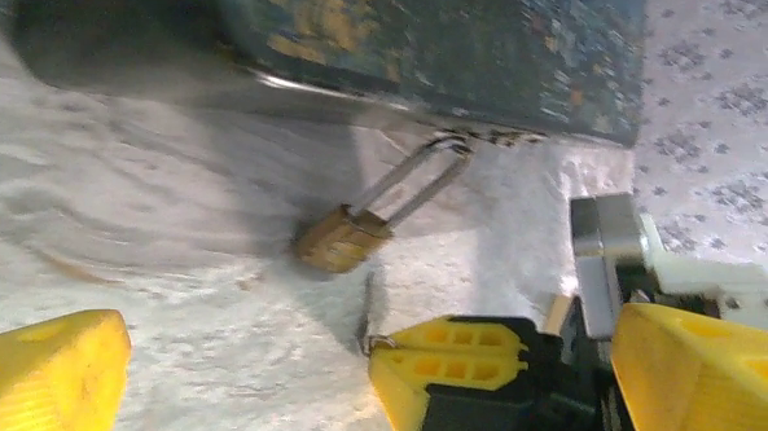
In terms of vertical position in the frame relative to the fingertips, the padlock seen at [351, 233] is further up.
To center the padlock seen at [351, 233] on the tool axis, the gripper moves 0.2 inches left and 1.4 inches down.
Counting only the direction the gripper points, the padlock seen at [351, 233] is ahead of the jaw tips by 3.2 inches.
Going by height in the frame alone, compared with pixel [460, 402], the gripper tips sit higher.
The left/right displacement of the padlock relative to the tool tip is 0.2 inches left.
